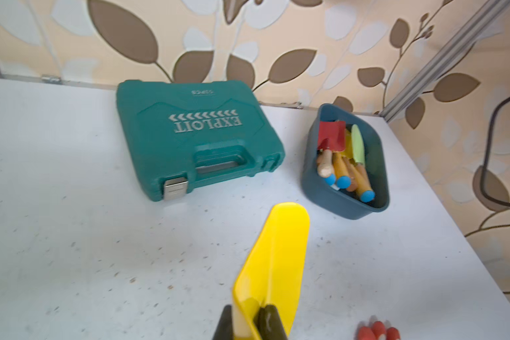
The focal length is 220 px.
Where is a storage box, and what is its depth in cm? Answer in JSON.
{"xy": [201, 136], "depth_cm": 34.7}
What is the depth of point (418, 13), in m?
0.495
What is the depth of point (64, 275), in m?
0.251
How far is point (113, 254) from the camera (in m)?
0.278
